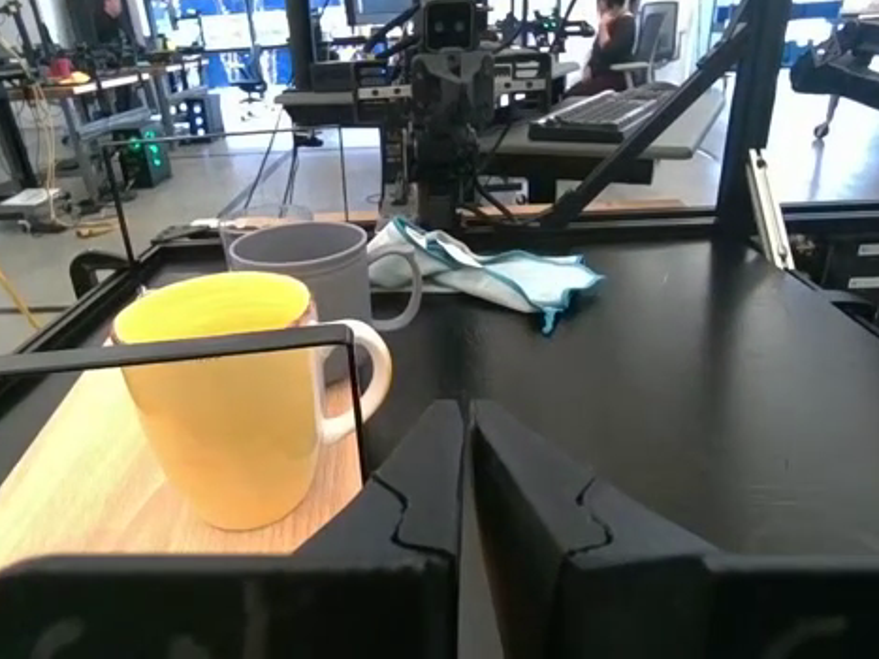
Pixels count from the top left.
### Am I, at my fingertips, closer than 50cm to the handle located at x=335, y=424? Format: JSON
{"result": true}

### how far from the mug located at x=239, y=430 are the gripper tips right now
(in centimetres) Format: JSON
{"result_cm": 16.6}

